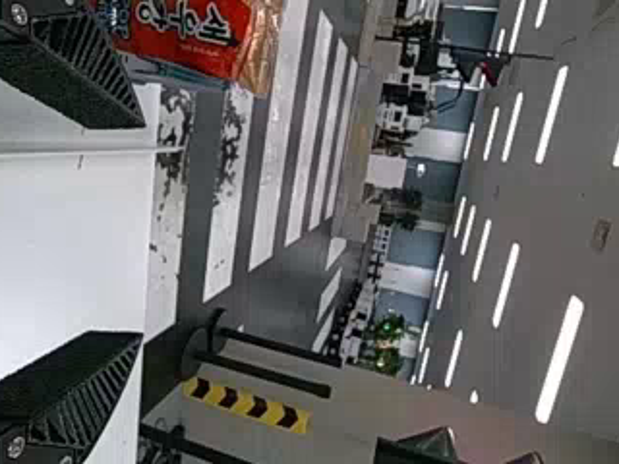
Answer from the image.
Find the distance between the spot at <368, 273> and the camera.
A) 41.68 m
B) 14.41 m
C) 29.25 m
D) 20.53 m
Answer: B) 14.41 m
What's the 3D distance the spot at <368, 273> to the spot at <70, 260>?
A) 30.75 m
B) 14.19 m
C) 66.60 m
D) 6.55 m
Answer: B) 14.19 m
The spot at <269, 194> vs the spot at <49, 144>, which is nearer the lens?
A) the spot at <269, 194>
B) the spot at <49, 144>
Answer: B) the spot at <49, 144>
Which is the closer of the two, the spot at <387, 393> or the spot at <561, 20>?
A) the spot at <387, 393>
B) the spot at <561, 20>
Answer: A) the spot at <387, 393>
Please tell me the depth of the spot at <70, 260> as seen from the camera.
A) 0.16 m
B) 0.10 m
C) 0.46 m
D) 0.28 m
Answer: C) 0.46 m
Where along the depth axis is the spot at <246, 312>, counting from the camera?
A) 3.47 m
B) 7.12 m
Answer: A) 3.47 m
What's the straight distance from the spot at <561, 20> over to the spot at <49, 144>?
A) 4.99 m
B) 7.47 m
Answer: B) 7.47 m
